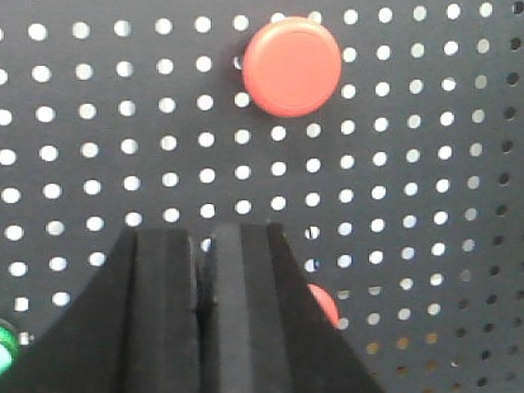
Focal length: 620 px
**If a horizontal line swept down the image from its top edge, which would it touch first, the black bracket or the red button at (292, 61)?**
The red button.

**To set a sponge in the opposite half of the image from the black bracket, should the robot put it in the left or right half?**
Right.

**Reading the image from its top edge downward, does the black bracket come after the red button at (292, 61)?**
Yes.

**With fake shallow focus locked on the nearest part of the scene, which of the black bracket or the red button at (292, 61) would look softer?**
The red button.

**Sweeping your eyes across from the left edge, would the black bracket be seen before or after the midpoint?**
Before.

